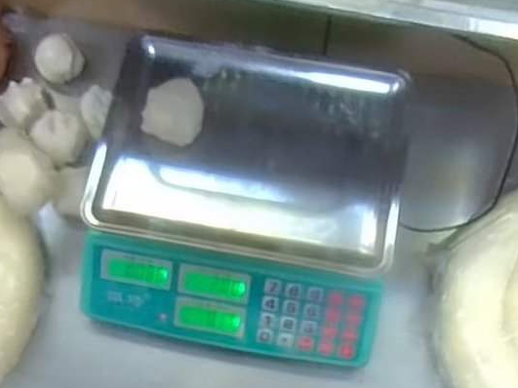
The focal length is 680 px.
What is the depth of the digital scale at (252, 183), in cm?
64.4
